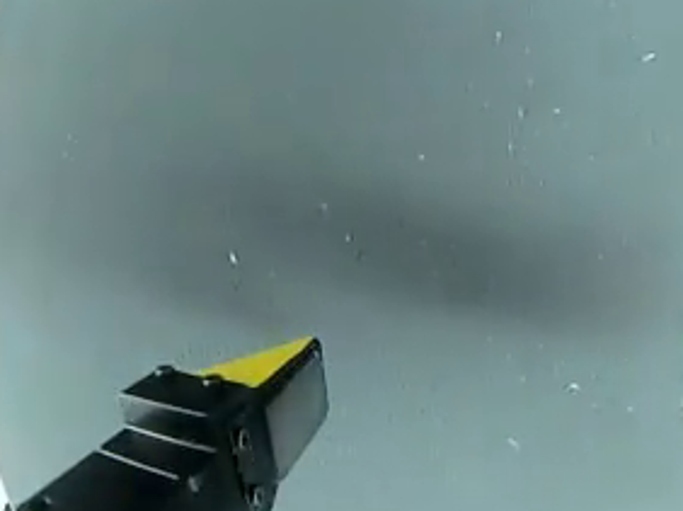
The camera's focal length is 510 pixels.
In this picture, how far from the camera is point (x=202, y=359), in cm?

About 17.4 centimeters.

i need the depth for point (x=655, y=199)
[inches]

About 5.1 inches.

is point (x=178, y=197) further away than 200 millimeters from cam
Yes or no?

No.

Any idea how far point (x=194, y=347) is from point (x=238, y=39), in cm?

About 10.2 centimeters.

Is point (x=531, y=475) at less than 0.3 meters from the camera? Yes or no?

Yes.

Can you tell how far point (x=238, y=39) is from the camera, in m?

About 0.151 meters.

